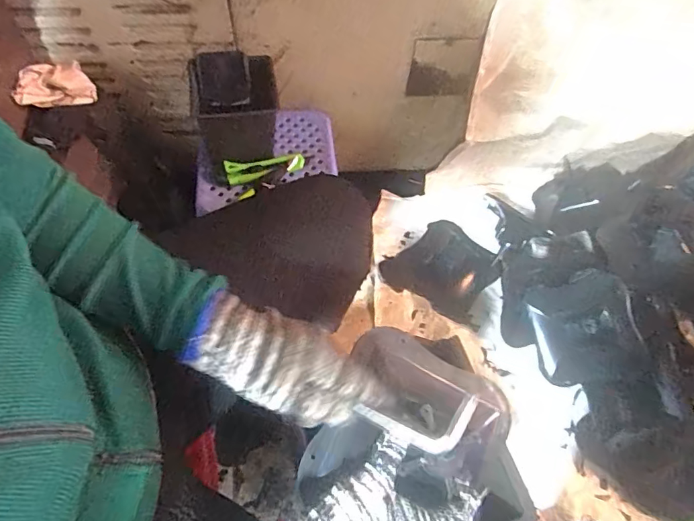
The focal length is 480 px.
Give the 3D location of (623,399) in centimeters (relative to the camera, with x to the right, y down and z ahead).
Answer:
(48.4, 24.3, 83.4)

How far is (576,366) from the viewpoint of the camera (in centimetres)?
87.8

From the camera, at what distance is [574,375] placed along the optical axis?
0.88 meters

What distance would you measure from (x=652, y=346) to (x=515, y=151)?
1.540ft

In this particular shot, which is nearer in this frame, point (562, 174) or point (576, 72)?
point (576, 72)

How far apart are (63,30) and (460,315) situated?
2.747 feet

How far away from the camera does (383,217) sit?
1.02 metres

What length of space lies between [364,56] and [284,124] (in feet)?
0.60

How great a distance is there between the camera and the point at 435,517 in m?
0.38

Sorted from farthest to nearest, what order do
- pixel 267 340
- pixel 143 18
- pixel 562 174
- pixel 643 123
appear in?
pixel 562 174, pixel 643 123, pixel 143 18, pixel 267 340

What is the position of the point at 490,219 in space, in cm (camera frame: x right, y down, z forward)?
(32.8, -9.5, 108.9)

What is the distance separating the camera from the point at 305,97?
89.5 cm

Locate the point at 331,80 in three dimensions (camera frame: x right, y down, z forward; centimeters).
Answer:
(-2.8, -32.8, 86.9)

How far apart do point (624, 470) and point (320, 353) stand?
0.71m

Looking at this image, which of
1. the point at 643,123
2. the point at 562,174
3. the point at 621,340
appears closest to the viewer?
the point at 621,340

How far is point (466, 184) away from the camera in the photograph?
3.485 feet

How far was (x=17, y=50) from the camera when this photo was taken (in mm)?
735

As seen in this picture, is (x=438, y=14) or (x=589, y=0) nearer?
(x=438, y=14)

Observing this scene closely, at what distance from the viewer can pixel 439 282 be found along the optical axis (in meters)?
0.97

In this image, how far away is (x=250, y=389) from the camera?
36.8 cm

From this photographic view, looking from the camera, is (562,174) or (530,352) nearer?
(530,352)

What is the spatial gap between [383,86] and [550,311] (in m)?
0.52

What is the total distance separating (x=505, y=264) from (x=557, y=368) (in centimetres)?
22.2
